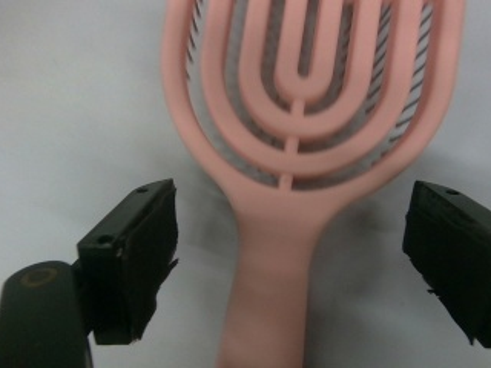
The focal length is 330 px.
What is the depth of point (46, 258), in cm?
11.3
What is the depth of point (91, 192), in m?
0.115
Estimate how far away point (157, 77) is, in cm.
11.8
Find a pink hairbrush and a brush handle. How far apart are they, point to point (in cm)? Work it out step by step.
Pink hairbrush: at (309, 83), depth ≈ 8.6 cm
Brush handle: at (263, 335), depth ≈ 8.6 cm
Gap across the image ≈ 6.6 cm
Depth gap = 8.6 - 8.6 = 0.0 cm
Distance = sqrt(gap across the image^2 + depth gap^2) = sqrt(6.6^2 + 0.0^2) = 6.6 cm
